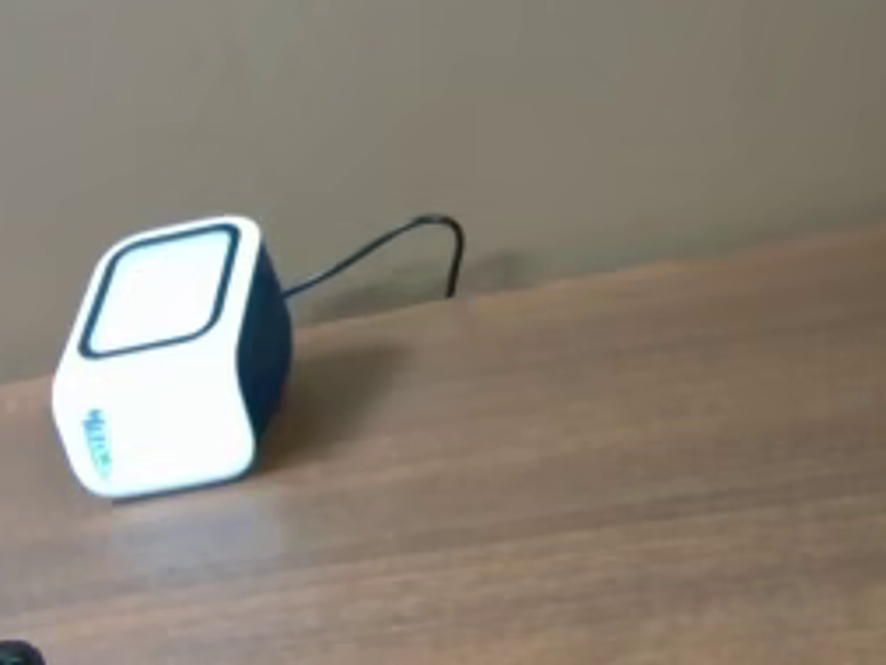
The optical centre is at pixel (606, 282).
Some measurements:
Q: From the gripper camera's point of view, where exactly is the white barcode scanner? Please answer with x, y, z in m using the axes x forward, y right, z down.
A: [0.506, -0.191, 0.032]
